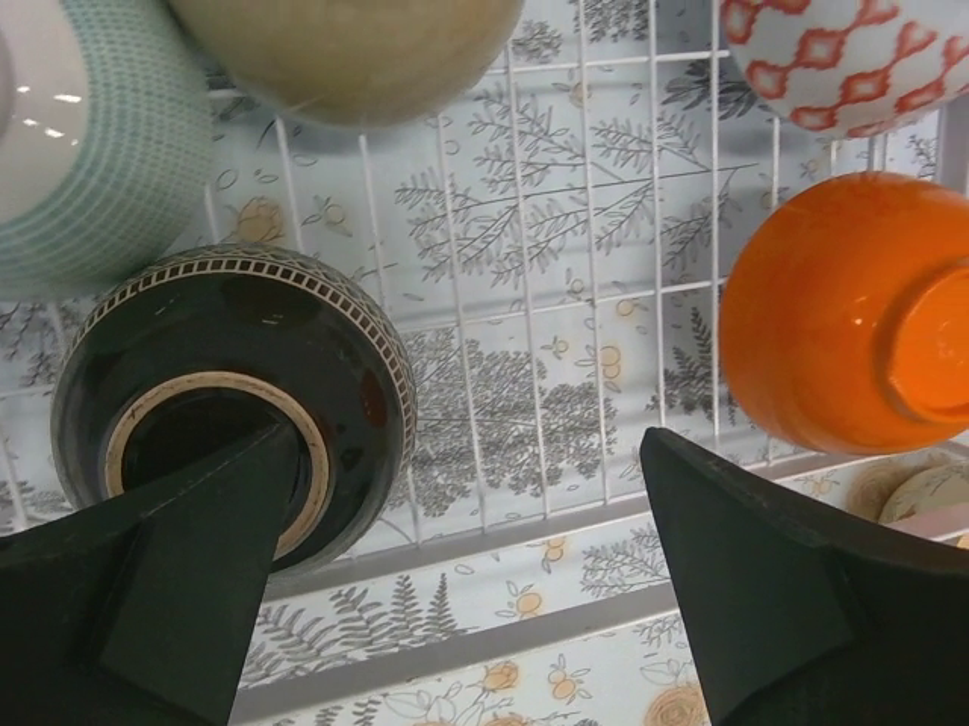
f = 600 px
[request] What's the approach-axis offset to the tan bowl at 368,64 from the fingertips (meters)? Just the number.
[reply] 0.079
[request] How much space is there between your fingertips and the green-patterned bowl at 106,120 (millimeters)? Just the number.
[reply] 119
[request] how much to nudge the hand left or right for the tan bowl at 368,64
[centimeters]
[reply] 2.7 left
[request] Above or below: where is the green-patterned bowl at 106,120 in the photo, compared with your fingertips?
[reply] above
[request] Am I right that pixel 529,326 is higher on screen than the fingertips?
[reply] yes
